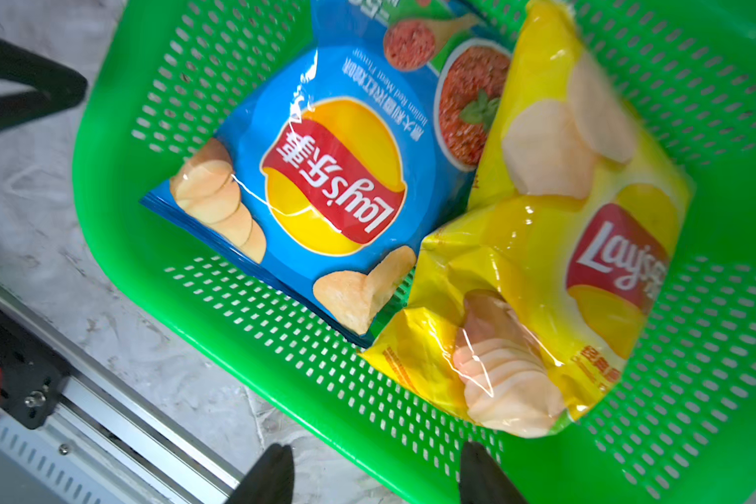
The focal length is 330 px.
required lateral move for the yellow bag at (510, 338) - right
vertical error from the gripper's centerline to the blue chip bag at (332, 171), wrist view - 5 centimetres up
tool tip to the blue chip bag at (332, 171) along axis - 12 centimetres
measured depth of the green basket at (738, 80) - 16 centimetres
